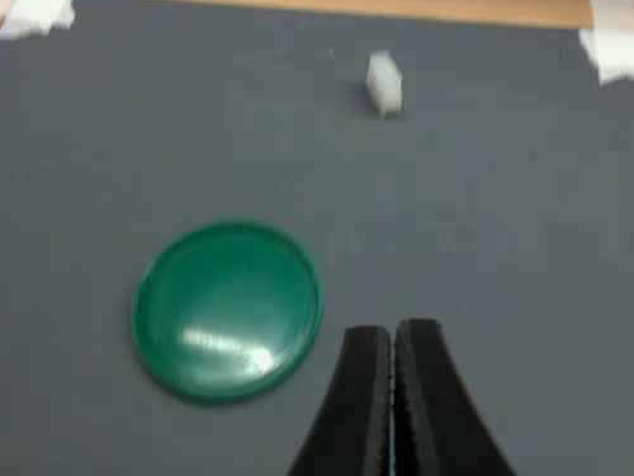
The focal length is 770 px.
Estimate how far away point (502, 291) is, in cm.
36.8
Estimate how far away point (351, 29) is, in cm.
47.7
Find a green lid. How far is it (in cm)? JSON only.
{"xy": [227, 307], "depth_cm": 35.8}
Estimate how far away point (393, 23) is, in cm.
48.0
